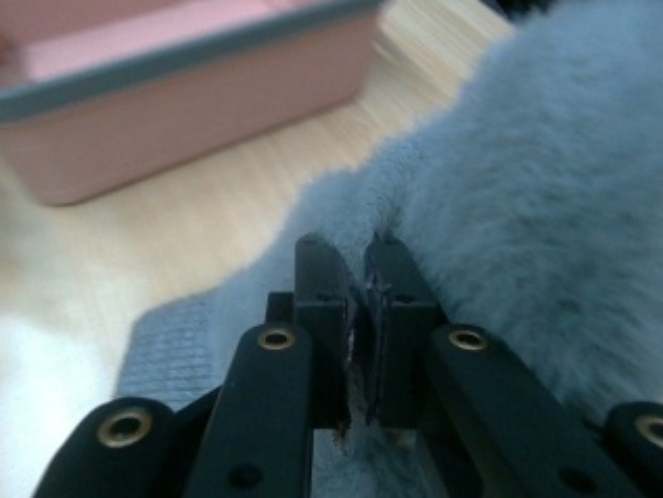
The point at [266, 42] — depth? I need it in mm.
246 mm
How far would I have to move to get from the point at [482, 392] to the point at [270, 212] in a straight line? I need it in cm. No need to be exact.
23 cm
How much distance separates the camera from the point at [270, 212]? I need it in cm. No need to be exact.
28 cm
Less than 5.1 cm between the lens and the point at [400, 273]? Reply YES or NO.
NO
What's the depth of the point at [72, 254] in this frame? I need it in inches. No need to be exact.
10 in
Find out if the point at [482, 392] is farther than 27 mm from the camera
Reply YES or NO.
YES
